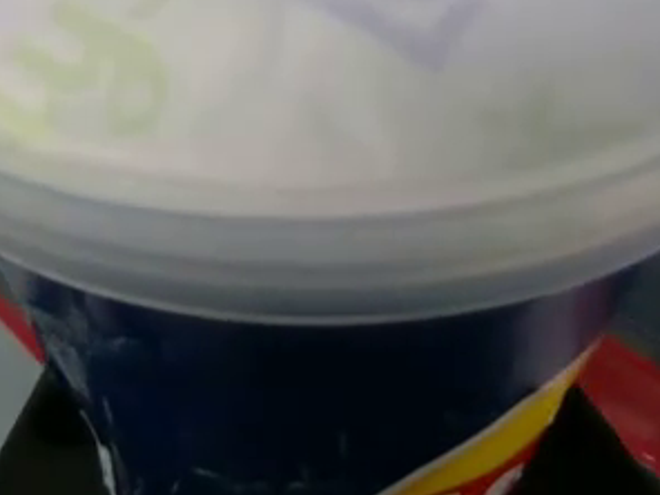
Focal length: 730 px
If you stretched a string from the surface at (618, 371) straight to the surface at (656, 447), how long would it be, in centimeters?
Roughly 3 cm.
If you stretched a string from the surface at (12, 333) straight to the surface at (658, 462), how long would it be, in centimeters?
Roughly 119 cm.
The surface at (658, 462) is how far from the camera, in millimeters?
That's 299 mm.
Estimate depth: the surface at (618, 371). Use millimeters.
The surface at (618, 371) sits about 295 mm away.
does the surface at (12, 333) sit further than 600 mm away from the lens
yes
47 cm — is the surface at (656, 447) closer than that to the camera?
yes
